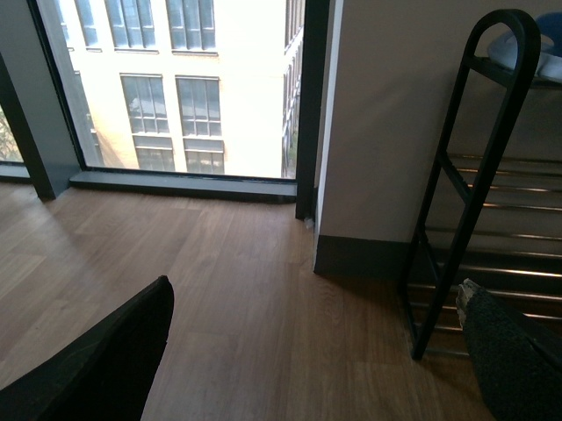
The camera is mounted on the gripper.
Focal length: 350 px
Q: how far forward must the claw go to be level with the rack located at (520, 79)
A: 0.308 meters more.
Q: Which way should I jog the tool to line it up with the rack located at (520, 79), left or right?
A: My answer: right.
